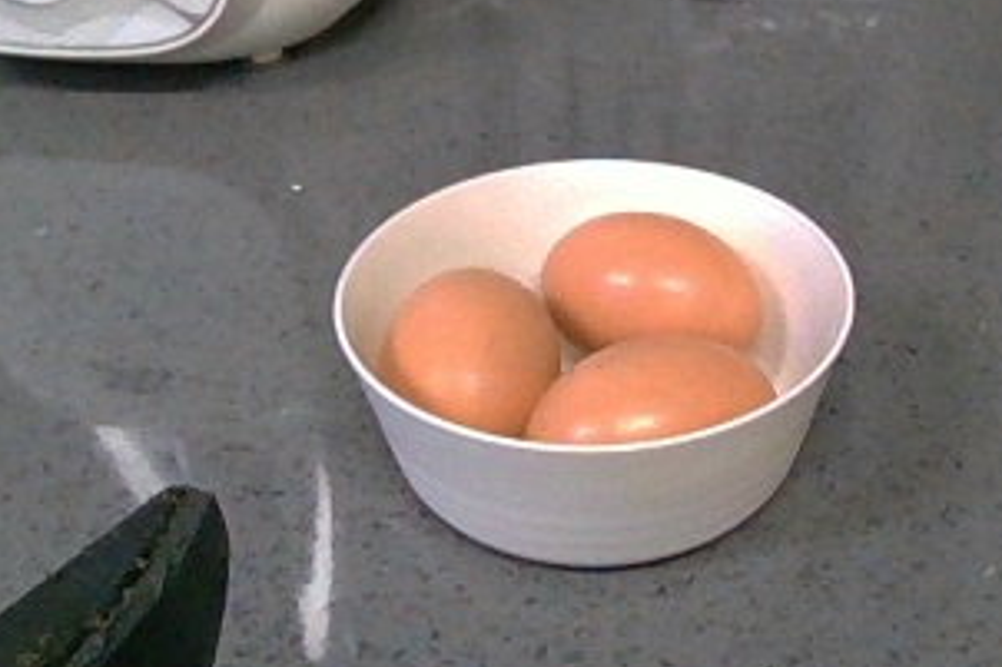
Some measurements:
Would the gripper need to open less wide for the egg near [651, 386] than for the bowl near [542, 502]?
yes
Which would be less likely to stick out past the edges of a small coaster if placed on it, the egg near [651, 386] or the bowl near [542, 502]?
the egg
